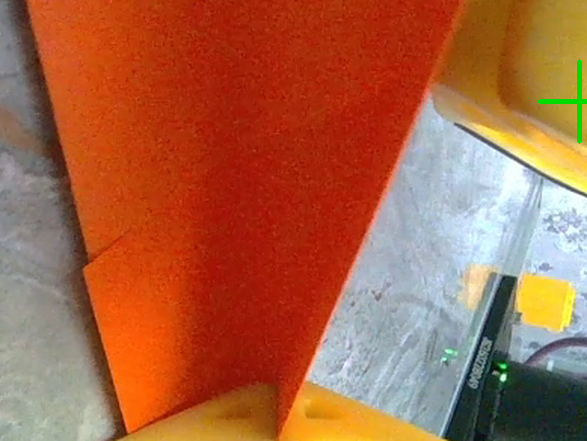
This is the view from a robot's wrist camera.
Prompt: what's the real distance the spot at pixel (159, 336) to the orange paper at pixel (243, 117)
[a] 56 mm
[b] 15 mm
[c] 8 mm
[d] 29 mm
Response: d

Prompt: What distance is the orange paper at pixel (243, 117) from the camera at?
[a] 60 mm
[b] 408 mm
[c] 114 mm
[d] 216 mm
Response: a

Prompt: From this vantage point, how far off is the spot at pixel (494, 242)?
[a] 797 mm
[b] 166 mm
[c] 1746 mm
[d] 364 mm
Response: d

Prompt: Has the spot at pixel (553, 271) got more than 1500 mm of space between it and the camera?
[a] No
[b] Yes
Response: a

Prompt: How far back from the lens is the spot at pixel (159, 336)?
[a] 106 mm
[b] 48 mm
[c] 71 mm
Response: c

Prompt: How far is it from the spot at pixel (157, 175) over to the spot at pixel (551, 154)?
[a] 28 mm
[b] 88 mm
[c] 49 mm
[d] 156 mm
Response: c

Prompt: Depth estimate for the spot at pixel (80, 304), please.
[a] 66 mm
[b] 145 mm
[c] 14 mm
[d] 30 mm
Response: a

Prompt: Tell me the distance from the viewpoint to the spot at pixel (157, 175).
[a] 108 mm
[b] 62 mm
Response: b

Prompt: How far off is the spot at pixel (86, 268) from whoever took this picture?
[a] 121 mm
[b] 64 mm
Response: b

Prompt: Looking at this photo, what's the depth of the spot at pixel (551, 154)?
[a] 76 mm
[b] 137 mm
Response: a

